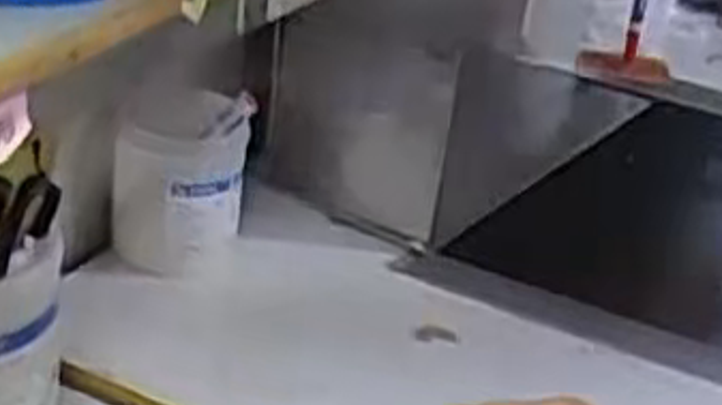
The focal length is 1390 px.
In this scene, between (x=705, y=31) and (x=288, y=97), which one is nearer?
(x=288, y=97)

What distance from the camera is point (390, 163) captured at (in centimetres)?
125.0

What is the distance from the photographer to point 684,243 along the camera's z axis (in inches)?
53.74

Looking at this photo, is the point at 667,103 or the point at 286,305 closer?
the point at 286,305

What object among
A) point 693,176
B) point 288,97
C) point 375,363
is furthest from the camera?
point 693,176

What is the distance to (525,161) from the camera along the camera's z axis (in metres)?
1.62

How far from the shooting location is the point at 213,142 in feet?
3.49

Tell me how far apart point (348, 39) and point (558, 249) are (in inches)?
12.39

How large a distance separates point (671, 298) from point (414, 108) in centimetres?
34.5

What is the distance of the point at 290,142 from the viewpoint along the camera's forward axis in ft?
4.03

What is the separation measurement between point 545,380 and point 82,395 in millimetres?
349

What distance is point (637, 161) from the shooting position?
54.68 inches

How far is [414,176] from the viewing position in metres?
1.26

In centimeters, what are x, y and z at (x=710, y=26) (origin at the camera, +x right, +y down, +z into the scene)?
(44.4, -22.3, 175.7)

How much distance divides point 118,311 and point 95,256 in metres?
0.07

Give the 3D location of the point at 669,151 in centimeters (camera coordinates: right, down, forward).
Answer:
(31.3, -5.2, 140.6)

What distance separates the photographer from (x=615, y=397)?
3.339ft

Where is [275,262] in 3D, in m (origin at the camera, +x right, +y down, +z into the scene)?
(-0.069, 0.049, 1.128)

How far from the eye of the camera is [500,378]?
1.06 meters

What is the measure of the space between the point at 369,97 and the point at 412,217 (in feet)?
0.51

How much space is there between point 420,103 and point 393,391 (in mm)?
270

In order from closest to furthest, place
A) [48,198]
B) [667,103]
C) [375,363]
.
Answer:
[48,198] → [375,363] → [667,103]
